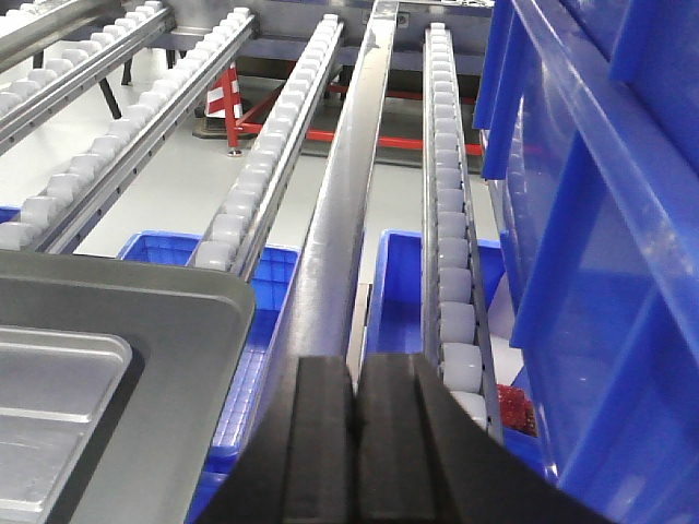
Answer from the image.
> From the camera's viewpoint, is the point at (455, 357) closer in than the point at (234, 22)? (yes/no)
Yes.
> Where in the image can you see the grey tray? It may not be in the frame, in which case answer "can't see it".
(165, 329)
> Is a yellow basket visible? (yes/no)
No.
